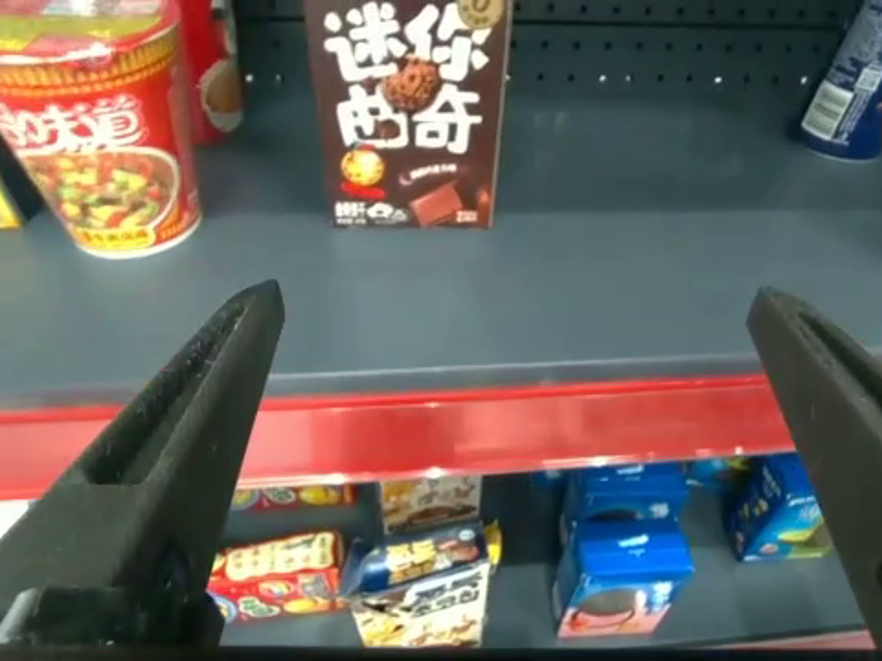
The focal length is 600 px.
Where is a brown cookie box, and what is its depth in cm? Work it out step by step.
Pixel: (408, 56)
Opposite edges: (320, 113), (500, 113)
Apparent size = 500 - 320 = 180 px
Actual size ≈ 8.4 cm
Depth = focal length · actual size / apparent size = 600 · 8.4 / 180 = 28.0 cm
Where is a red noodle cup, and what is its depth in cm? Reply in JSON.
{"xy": [67, 63], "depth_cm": 22.8}
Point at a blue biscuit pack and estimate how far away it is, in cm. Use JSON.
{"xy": [625, 568], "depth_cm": 49.7}
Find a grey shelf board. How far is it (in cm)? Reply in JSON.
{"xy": [671, 210], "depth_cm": 34.5}
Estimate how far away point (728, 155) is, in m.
0.405
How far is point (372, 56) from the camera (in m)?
0.261
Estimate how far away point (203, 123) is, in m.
0.377
